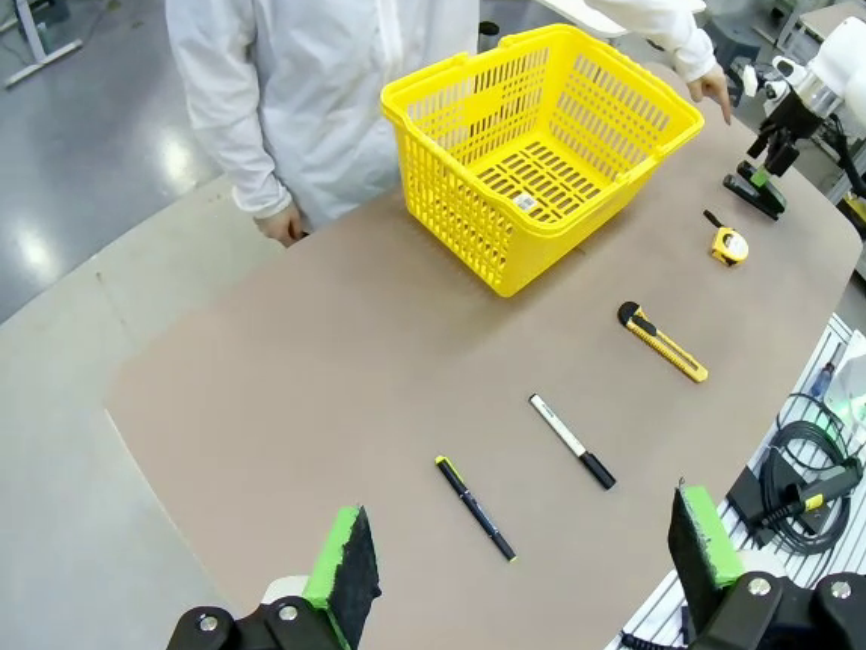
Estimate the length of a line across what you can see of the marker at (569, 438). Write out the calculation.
True span ≈ 13.7 cm
Opposite edges: (531, 395), (611, 486)
Span in the image = √((611 − 531)² + (486 − 395)²) = 121 px
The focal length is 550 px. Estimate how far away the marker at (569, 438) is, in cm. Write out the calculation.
Distance from the camera = focal length × true span / span in the image = 550 × 13.7 / 121 = 62.3 cm
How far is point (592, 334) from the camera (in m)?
0.677
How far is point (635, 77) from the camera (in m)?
0.660
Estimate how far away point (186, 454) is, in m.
0.520
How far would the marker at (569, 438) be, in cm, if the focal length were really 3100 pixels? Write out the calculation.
Distance from the camera = focal length × true span / span in the image = 3100 × 13.7 / 121 = 351.0 cm
